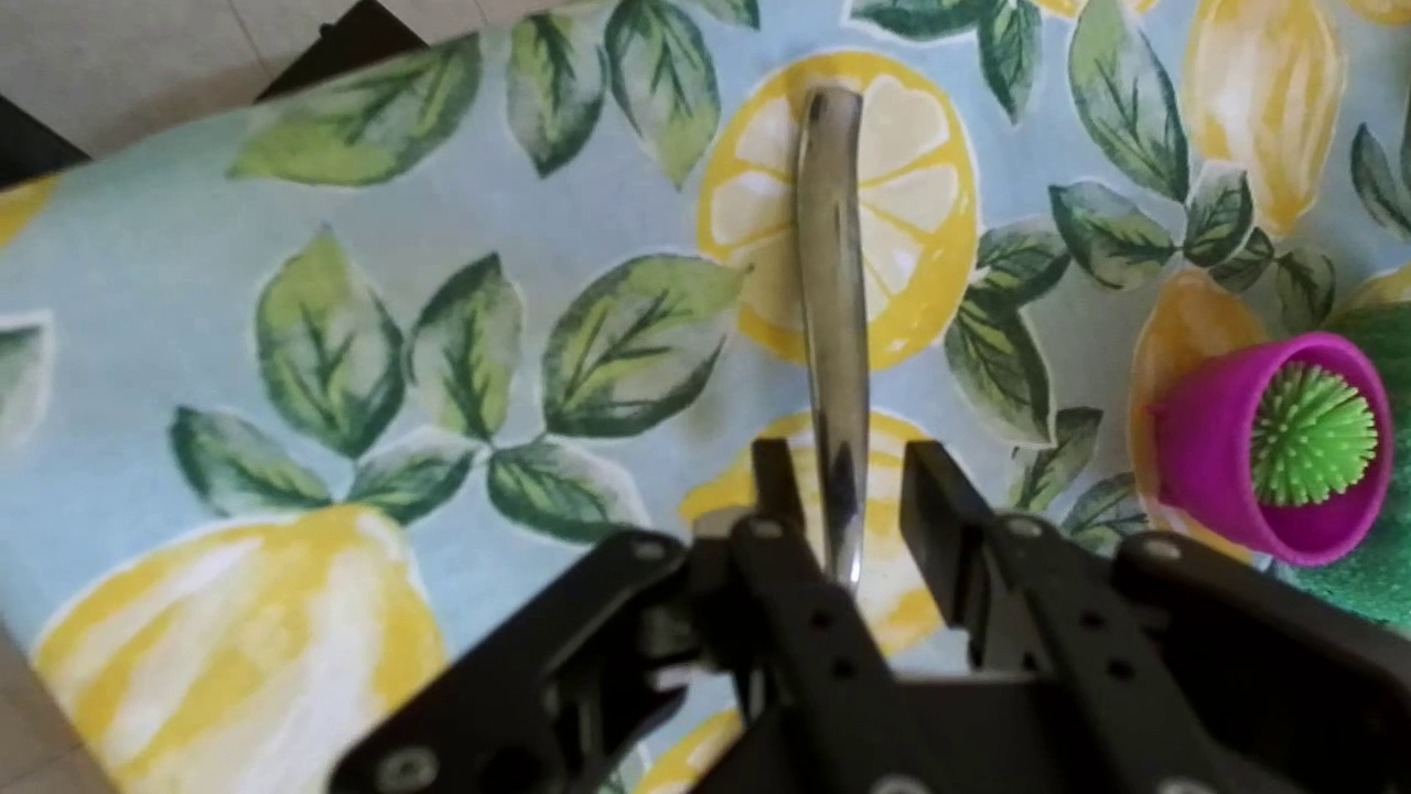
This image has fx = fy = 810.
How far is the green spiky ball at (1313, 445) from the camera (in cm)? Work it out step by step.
True size ~ 3.6 cm
Opposite edges: (1313, 365), (1313, 503)
Apparent size = 503 - 365 = 138 px
Depth = focal length * true size / apparent size = 810 * 3.6 / 138 = 21.1 cm
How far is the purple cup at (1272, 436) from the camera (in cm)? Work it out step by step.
True size ~ 5.5 cm
Opposite edges: (1263, 344), (1286, 562)
Apparent size = sqrt((1286 - 1263)**2 + (562 - 344)**2) = 219 px
Depth = focal length * true size / apparent size = 810 * 5.5 / 219 = 20.3 cm
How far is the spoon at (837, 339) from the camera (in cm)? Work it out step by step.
True size ~ 1.5 cm
Opposite edges: (806, 341), (868, 339)
Apparent size = sqrt((868 - 806)**2 + (341 - 339)**2) = 62 px
Depth = focal length * true size / apparent size = 810 * 1.5 / 62 = 19.6 cm
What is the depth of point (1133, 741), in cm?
7.5
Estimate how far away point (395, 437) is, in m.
0.160
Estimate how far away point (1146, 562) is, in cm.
11.8
